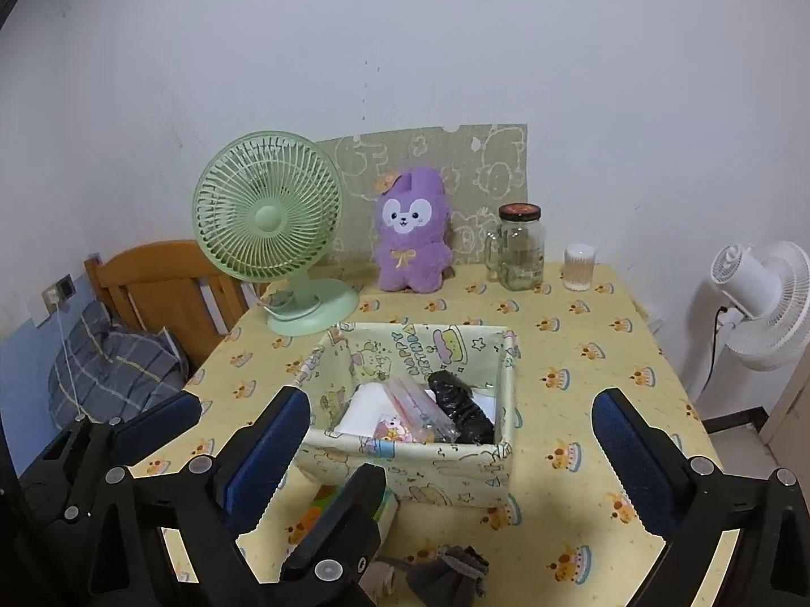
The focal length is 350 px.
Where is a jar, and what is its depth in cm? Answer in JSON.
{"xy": [514, 250], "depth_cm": 57.3}
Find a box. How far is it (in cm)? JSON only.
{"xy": [448, 474], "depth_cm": 24.0}
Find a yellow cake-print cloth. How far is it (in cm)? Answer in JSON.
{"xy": [567, 546], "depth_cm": 22.2}
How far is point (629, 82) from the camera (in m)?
0.509
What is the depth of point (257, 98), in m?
0.561
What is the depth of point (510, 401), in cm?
25.8
